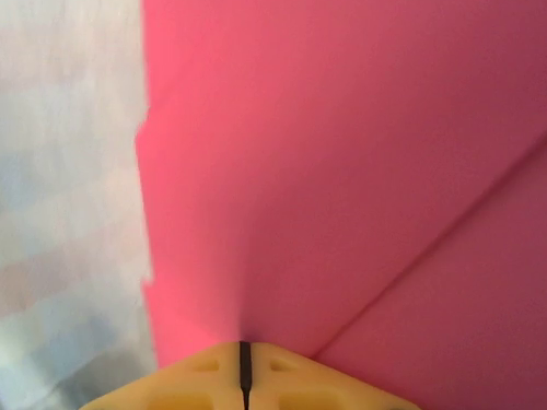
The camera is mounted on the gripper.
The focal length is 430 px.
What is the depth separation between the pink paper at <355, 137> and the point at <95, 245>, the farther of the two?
7.1 cm
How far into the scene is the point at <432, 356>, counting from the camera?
6.6 cm
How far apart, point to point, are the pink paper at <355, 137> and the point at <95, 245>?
9.9 cm
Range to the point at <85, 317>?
15.3 cm
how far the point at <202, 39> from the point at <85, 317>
12.4 cm
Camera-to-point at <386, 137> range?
5.5 cm
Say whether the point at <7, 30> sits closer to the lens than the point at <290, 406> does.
no
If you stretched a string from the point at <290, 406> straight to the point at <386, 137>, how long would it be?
4.6 cm
